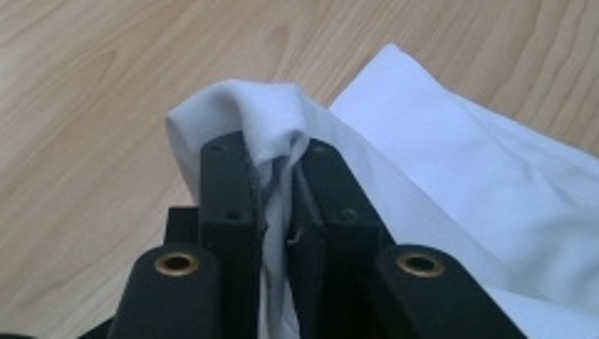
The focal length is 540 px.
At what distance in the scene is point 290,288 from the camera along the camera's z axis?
93 mm

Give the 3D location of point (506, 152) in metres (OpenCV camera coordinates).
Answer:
(0.090, -0.008, 0.254)

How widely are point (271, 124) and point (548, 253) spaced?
0.171 meters

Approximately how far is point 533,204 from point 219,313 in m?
0.209

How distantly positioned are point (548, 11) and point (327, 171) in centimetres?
28.0

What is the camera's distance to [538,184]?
24.9 cm

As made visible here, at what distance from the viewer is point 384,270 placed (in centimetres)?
7.4

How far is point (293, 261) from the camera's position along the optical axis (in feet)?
0.301

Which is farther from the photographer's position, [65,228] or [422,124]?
[422,124]

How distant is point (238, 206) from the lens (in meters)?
0.082

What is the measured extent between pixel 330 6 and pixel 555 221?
0.513 ft

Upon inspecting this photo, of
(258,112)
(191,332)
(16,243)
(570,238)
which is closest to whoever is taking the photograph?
(191,332)

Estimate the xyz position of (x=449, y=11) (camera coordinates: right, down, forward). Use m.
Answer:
(0.082, -0.089, 0.314)

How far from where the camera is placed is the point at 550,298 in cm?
22.1

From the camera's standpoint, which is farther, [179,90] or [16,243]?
[179,90]

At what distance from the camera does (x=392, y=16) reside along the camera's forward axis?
0.306 m

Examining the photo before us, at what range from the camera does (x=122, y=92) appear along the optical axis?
0.253 m

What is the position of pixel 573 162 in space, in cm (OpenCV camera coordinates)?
(12.0, -0.4, 25.9)

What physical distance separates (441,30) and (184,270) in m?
0.266

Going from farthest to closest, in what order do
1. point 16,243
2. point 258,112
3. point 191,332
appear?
1. point 16,243
2. point 258,112
3. point 191,332

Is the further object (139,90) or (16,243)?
(139,90)

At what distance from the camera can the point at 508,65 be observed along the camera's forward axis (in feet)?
0.970

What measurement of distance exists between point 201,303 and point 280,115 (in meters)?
0.051
